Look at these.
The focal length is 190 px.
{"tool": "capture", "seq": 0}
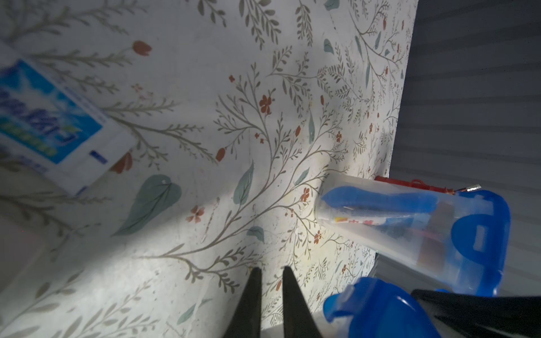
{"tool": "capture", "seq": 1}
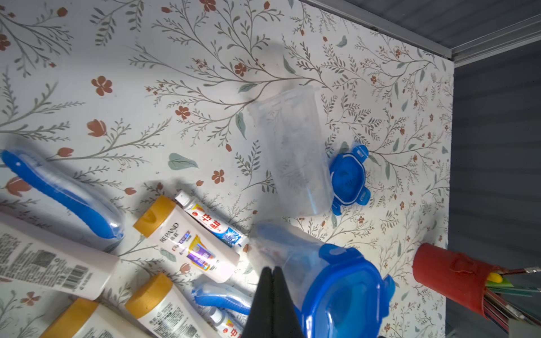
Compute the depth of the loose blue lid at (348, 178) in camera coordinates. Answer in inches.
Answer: 13.3 inches
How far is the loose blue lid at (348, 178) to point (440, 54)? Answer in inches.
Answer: 16.9 inches
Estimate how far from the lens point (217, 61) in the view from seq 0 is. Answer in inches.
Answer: 4.3 inches
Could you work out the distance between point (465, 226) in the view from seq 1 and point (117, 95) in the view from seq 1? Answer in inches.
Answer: 31.4 inches
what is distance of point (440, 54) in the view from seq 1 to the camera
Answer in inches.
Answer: 18.7 inches
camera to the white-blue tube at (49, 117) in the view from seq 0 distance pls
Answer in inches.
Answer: 2.4 inches
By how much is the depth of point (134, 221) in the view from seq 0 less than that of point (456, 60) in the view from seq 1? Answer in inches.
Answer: 16.3 inches
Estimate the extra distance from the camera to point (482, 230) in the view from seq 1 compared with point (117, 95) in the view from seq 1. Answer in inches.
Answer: 11.9 inches
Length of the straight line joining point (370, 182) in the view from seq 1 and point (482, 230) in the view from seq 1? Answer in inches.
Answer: 15.8 inches
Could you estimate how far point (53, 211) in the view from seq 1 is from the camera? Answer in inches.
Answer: 6.9 inches
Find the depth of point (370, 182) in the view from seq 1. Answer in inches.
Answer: 14.4 inches
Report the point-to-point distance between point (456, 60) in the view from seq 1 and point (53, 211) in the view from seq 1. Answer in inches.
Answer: 33.0 inches
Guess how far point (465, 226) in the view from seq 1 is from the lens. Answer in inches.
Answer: 20.5 inches
